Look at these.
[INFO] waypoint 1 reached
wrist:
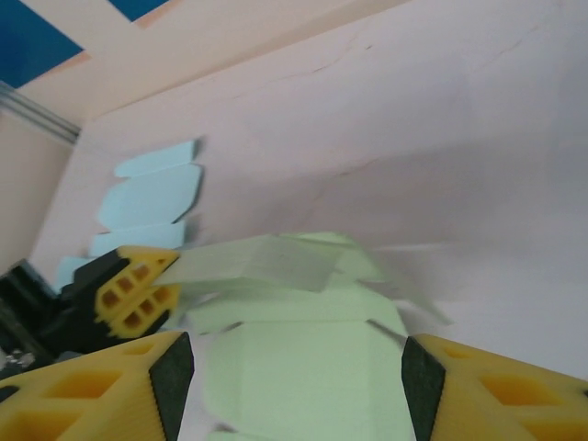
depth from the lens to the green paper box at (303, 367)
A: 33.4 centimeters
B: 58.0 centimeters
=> A
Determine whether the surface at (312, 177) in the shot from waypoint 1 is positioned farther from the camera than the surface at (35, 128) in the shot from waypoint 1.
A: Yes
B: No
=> B
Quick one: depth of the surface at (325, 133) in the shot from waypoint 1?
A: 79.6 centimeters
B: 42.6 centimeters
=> B
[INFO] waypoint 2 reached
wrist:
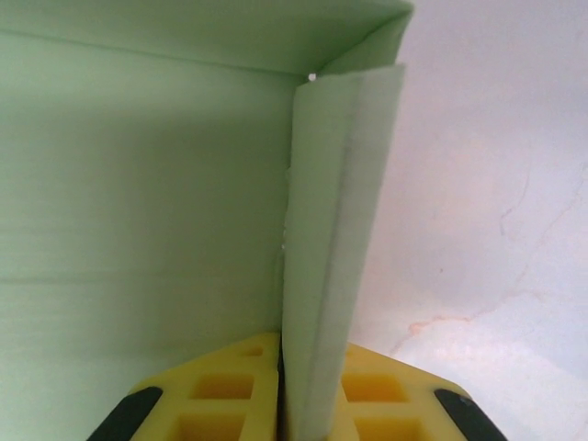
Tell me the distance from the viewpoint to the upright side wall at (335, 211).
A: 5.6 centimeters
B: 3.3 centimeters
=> A
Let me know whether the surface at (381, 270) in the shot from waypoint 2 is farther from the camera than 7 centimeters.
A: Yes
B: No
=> A
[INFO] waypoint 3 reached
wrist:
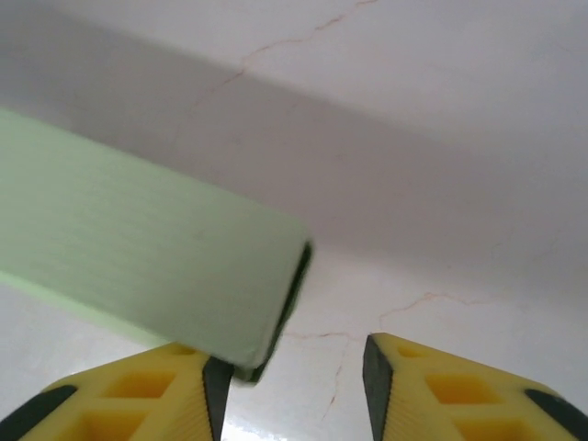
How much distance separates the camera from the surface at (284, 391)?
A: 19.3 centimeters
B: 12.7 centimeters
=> A
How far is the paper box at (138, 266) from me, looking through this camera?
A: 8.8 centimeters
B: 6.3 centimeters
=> A
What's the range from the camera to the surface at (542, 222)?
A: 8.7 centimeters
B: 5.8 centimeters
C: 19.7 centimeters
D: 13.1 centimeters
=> C
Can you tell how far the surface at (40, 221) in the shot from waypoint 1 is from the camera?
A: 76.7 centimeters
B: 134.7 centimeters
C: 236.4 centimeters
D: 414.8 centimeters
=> A
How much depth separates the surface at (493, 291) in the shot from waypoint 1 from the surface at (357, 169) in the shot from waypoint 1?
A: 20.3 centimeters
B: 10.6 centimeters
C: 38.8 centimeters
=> B
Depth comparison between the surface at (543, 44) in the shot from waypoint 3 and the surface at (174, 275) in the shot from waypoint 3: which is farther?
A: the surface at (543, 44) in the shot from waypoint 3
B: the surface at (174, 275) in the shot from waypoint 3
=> A
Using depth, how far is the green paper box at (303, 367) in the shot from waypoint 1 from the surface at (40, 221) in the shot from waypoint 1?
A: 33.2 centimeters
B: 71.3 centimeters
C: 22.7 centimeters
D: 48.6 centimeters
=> B
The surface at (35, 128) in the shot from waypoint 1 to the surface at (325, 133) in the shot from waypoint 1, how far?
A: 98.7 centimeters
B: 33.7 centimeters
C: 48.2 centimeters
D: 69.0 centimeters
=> D
